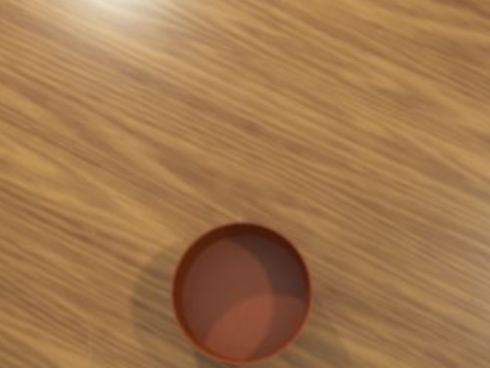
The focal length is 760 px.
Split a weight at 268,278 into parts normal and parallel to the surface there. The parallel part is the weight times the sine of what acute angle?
Roughly 0°

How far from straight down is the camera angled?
Roughly 14°

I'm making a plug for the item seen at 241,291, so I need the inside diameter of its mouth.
Roughly 8.8cm

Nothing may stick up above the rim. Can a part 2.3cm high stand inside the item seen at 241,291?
Yep

